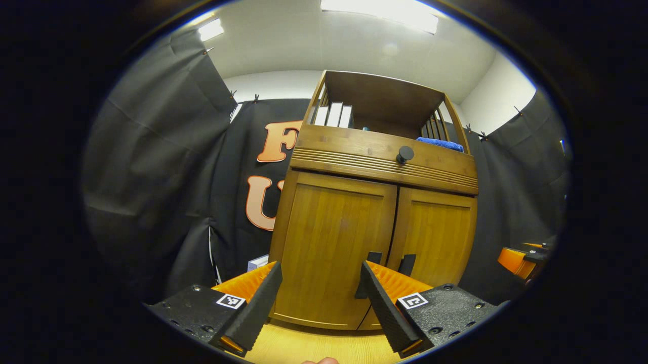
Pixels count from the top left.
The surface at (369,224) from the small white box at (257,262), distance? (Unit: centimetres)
Around 42.3 centimetres.
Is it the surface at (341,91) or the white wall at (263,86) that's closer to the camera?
The surface at (341,91) is closer to the camera.
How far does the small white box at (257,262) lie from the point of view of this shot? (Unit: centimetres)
48.6 centimetres from the camera.
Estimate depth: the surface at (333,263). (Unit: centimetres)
Roughly 34.5 centimetres from the viewpoint.
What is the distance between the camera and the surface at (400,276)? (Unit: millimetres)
Around 108 millimetres.
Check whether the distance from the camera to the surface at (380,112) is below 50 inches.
yes
